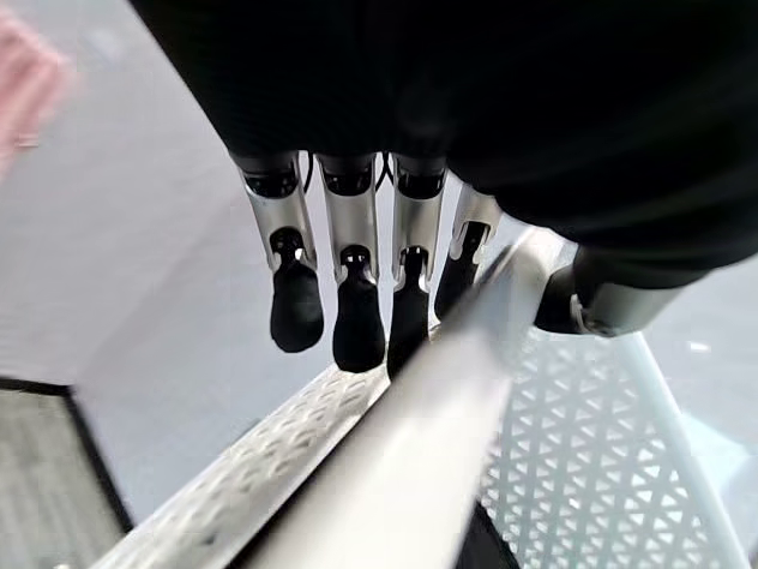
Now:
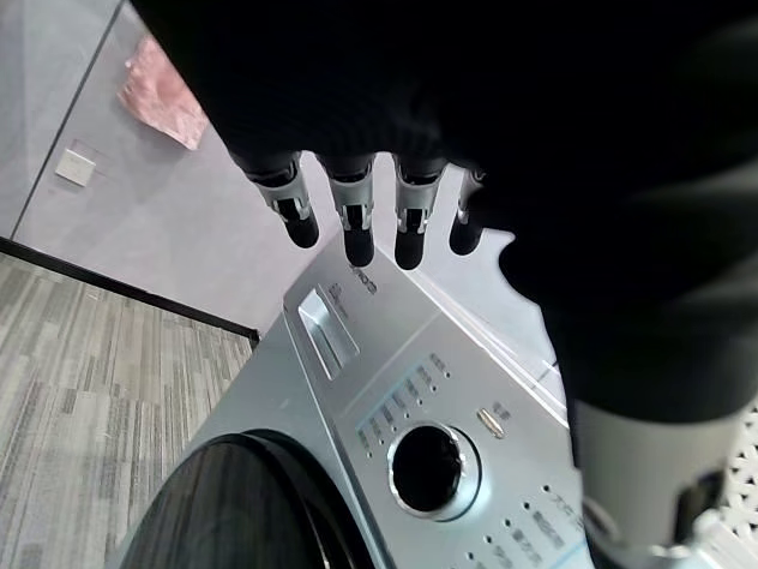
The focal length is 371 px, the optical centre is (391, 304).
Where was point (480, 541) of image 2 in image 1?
out of view
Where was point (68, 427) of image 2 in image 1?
out of view
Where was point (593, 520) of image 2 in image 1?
on the gripper
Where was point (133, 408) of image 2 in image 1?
out of view
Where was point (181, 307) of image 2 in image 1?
out of view
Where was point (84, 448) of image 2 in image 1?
out of view
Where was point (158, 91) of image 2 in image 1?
out of view
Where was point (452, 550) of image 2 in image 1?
out of view
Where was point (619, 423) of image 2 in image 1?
on the gripper
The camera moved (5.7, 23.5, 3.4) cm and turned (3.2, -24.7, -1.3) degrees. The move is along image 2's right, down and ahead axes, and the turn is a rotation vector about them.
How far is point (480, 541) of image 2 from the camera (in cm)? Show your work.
Match in image 1: out of view, so can't triangulate
Estimated depth ≈ 20.6 cm
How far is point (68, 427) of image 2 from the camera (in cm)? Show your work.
Match in image 1: out of view, so can't triangulate
Estimated depth ≈ 83.1 cm
